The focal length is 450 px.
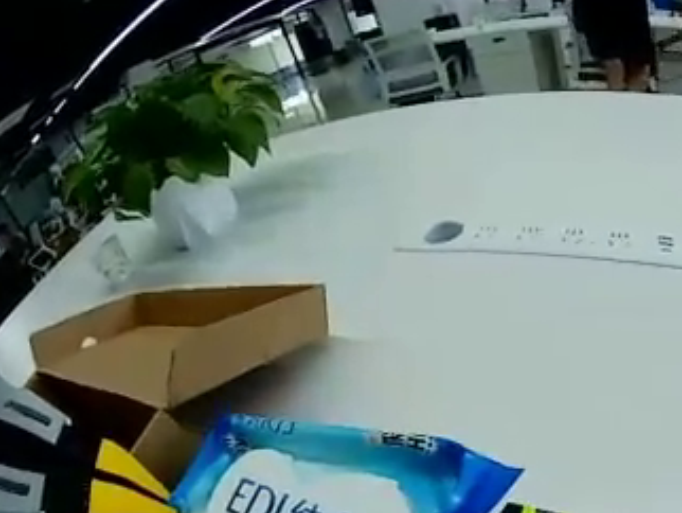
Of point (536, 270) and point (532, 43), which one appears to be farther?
point (532, 43)

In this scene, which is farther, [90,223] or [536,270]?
[90,223]

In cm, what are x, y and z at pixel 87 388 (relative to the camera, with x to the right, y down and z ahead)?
(-20.2, 8.7, 30.1)

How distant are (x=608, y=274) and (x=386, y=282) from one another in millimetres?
194

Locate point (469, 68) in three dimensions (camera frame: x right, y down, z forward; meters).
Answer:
(0.887, -1.494, 3.148)

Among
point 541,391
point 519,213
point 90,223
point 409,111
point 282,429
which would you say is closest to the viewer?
point 282,429

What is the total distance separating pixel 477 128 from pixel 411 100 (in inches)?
104.82

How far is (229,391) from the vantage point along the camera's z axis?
1.188 ft

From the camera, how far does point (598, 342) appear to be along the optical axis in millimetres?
255

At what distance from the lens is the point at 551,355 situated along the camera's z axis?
10.30 inches

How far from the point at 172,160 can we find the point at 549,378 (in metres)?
0.56

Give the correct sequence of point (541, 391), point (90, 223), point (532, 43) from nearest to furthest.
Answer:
point (541, 391) → point (532, 43) → point (90, 223)

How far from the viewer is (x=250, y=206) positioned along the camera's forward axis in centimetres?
79.2

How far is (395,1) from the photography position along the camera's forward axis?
16.062ft

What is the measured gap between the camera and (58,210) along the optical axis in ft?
16.40

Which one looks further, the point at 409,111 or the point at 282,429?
the point at 409,111

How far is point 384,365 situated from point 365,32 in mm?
5851

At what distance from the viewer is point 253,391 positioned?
1.148 ft

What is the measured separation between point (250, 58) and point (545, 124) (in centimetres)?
610.5

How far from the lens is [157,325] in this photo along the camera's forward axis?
479mm

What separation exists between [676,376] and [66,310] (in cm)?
104.9

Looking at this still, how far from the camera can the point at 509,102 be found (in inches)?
32.60

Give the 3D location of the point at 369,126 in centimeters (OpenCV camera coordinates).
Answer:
(5.4, -29.9, 98.9)
